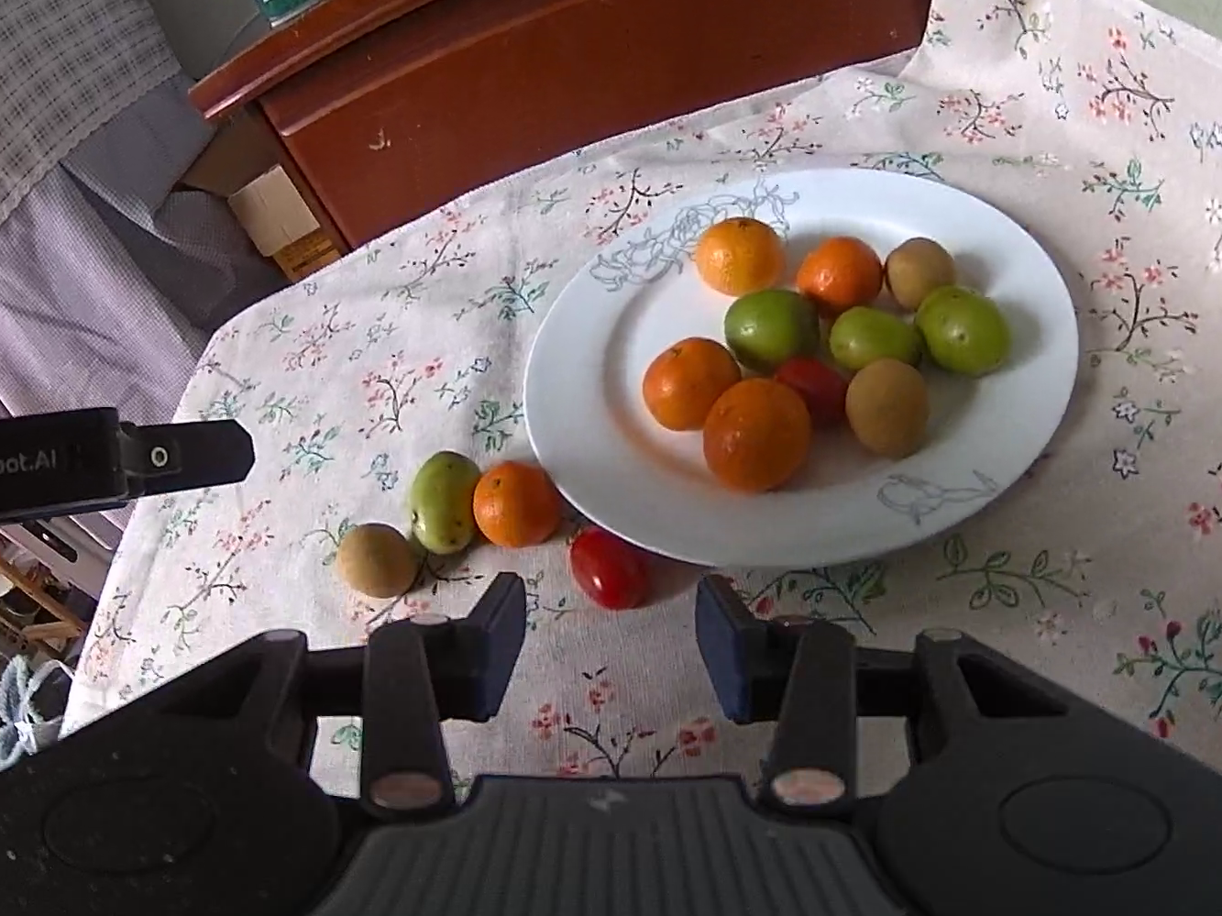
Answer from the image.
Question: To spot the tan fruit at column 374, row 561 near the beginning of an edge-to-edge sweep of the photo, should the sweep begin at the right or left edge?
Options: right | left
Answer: left

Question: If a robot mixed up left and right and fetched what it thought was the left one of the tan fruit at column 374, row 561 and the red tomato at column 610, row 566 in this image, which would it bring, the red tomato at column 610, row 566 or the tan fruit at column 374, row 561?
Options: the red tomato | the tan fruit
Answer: the red tomato

